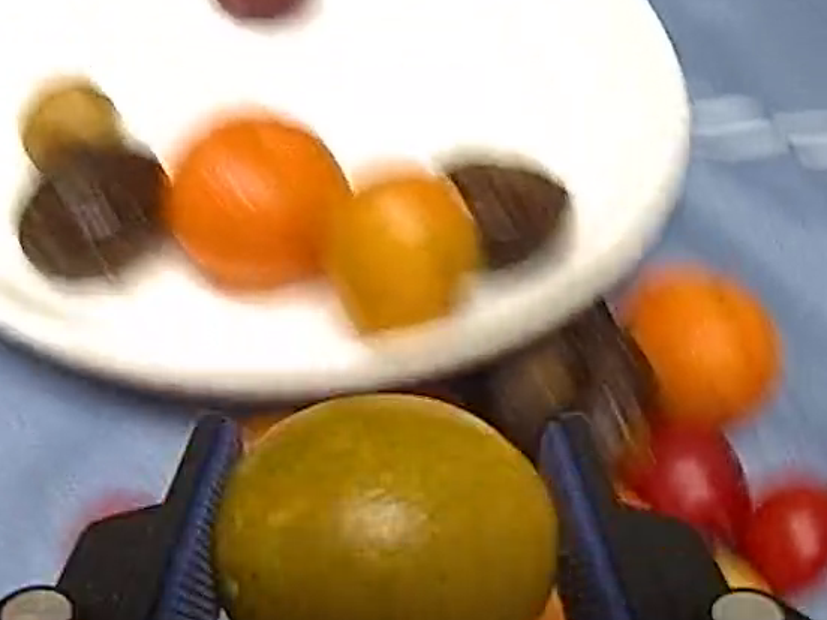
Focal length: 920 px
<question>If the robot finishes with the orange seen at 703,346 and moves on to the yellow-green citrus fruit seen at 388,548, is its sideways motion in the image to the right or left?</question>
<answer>Left.</answer>
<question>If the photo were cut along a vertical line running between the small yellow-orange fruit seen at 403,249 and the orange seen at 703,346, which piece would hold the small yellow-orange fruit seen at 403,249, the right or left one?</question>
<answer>Left.</answer>
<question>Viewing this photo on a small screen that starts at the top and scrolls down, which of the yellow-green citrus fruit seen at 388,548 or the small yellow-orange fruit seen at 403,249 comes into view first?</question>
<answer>The small yellow-orange fruit.</answer>
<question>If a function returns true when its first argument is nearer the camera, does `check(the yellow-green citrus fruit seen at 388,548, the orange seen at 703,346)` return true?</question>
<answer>Yes.</answer>
